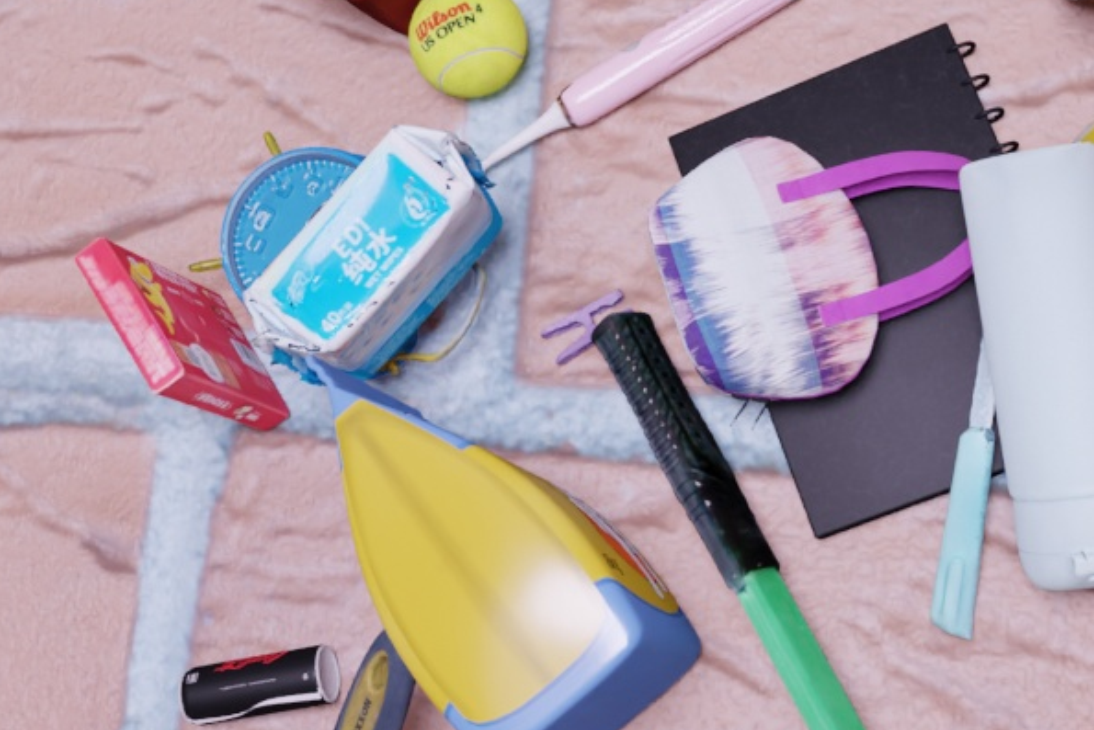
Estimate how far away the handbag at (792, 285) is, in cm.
85.0
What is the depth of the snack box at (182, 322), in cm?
89.8
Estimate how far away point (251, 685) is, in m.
0.887
